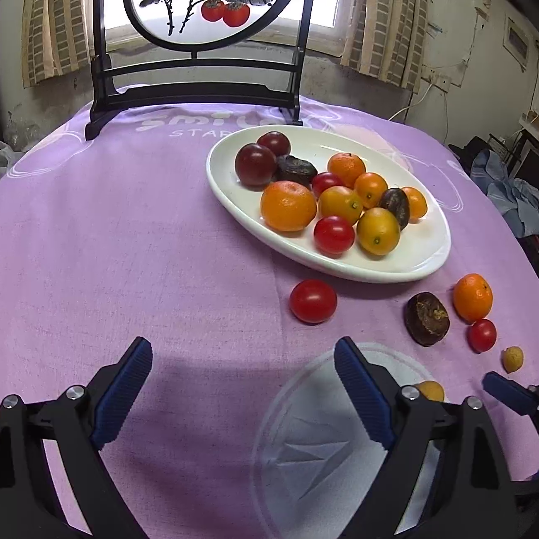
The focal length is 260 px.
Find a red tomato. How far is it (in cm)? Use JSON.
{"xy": [314, 300], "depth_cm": 15.0}
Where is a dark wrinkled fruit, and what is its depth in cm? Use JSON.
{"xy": [427, 317], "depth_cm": 15.0}
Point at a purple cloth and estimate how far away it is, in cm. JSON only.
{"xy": [102, 242], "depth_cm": 19.0}
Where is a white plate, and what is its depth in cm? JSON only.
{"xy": [420, 253], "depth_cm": 19.8}
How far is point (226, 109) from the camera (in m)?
0.388
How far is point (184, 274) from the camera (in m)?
0.179
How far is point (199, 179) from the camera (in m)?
0.249
